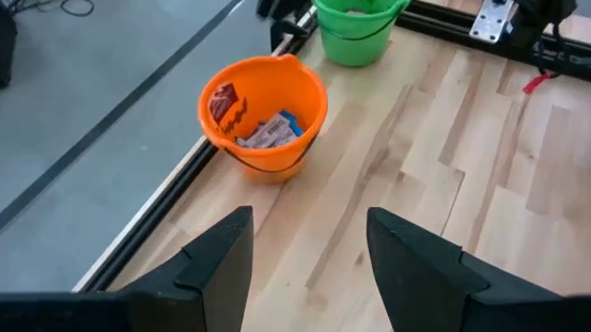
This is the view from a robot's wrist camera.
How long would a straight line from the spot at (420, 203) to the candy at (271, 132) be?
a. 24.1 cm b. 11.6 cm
a
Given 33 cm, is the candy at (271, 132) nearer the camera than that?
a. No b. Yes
a
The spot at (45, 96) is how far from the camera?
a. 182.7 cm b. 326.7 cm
a
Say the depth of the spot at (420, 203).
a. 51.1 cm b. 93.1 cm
a
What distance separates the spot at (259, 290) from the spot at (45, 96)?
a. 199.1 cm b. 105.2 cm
a
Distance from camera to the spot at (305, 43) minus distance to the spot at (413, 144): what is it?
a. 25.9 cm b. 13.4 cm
b
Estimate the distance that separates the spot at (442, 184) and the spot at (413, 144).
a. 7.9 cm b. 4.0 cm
a
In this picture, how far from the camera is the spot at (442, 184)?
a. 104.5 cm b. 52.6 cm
b
